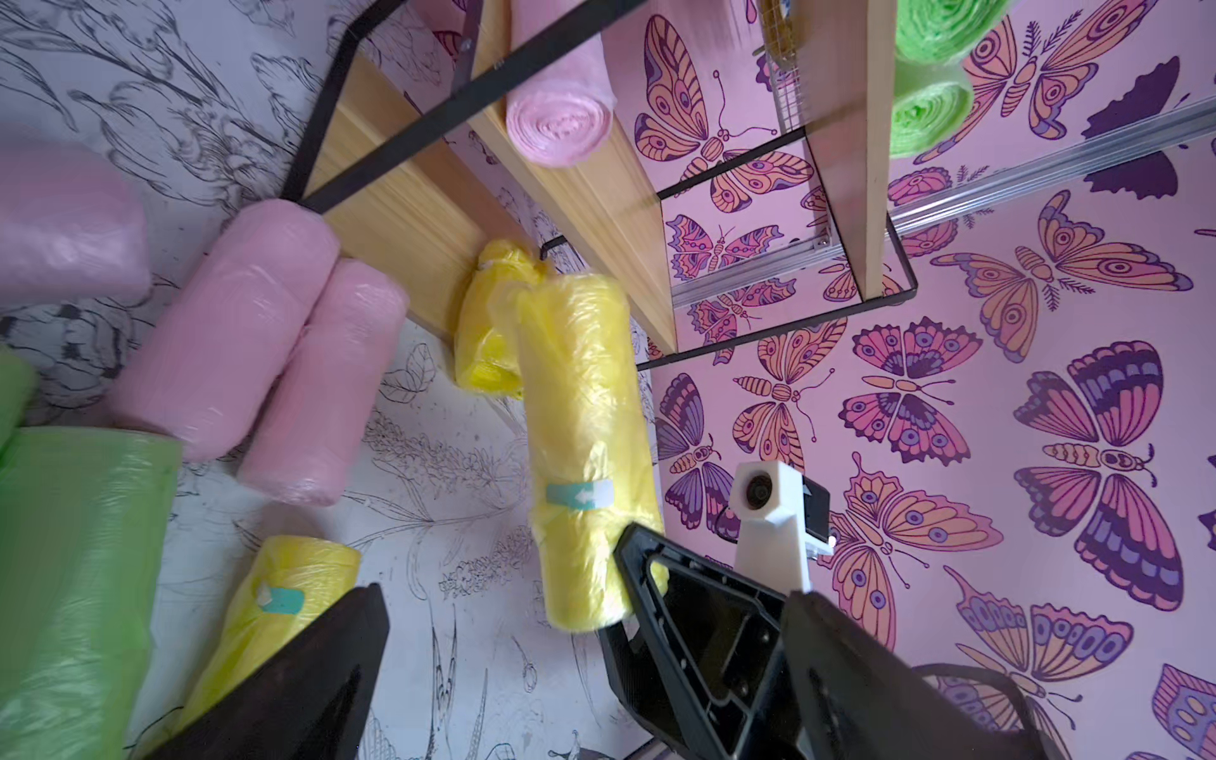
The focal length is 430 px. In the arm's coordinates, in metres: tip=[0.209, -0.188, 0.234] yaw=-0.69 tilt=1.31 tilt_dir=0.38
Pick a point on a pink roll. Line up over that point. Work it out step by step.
Pink roll: pixel (192, 386)
Going straight down, the gripper lands at: (142, 631)
Gap right in the image ~ -0.035 m (measured in the arm's xy plane; from this camera angle, the point appears right of the landing spot)
Gap up in the image ~ 0.089 m
Image right, in the arm's axes = (cos(yaw), sin(yaw)) = (cos(-0.69), sin(-0.69)) = (0.771, -0.637)
Image up, in the arm's axes = (-sin(yaw), cos(yaw)) = (0.637, 0.771)
Move = gap right * image right + gap up * image up = -0.035 * (0.771, -0.637) + 0.089 * (0.637, 0.771) = (0.030, 0.091) m
Target = tip + move = (0.209, -0.188) + (0.030, 0.091) = (0.239, -0.097) m
Distance to move = sqrt(0.030**2 + 0.091**2) = 0.096 m
Already lined up (within 0.02 m)? 0.096 >= 0.02, so no
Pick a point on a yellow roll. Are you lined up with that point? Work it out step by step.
Yellow roll: pixel (593, 479)
Going straight down, the gripper lands at: (142, 631)
Gap right in the image ~ 0.049 m
Gap up in the image ~ 0.047 m
Image right, in the arm's axes = (cos(yaw), sin(yaw)) = (cos(-0.69), sin(-0.69)) = (0.771, -0.637)
Image up, in the arm's axes = (-sin(yaw), cos(yaw)) = (0.637, 0.771)
Move = gap right * image right + gap up * image up = 0.049 * (0.771, -0.637) + 0.047 * (0.637, 0.771) = (0.068, 0.005) m
Target = tip + move = (0.209, -0.188) + (0.068, 0.005) = (0.277, -0.183) m
Distance to move = sqrt(0.068**2 + 0.005**2) = 0.068 m
Lined up (within 0.02 m)? 0.068 >= 0.02, so no
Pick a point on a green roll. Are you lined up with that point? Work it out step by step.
Green roll: pixel (86, 481)
Going straight down, the gripper lands at: (142, 631)
Gap right in the image ~ -0.051 m
Gap up in the image ~ 0.042 m
Image right, in the arm's axes = (cos(yaw), sin(yaw)) = (cos(-0.69), sin(-0.69)) = (0.771, -0.637)
Image up, in the arm's axes = (-sin(yaw), cos(yaw)) = (0.637, 0.771)
Move = gap right * image right + gap up * image up = -0.051 * (0.771, -0.637) + 0.042 * (0.637, 0.771) = (-0.013, 0.065) m
Target = tip + move = (0.209, -0.188) + (-0.013, 0.065) = (0.196, -0.123) m
Distance to move = sqrt((-0.013)**2 + 0.065**2) = 0.066 m
Lined up (within 0.02 m)? 0.066 >= 0.02, so no
